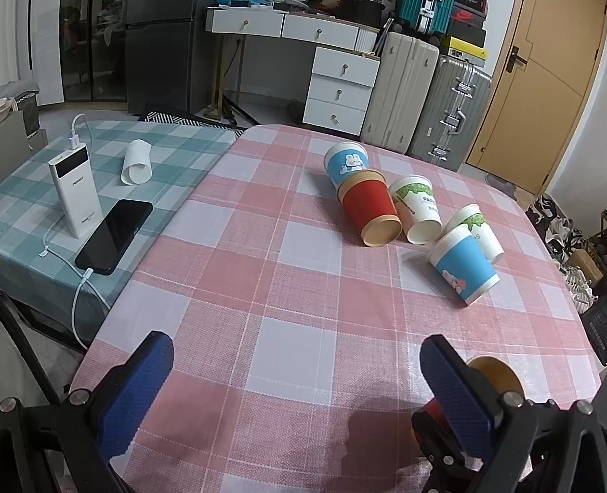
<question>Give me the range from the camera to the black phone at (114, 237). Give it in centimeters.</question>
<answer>40.5</answer>
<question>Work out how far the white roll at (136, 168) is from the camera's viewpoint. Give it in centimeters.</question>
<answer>50.9</answer>
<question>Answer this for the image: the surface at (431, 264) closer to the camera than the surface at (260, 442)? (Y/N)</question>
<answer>N.</answer>
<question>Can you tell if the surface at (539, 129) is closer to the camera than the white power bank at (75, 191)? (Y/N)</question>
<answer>N.</answer>
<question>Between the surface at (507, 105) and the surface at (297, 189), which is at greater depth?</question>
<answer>surface at (507, 105)</answer>
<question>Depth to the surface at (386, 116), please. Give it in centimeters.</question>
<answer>156.3</answer>
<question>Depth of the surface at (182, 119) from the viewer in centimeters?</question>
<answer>166.6</answer>
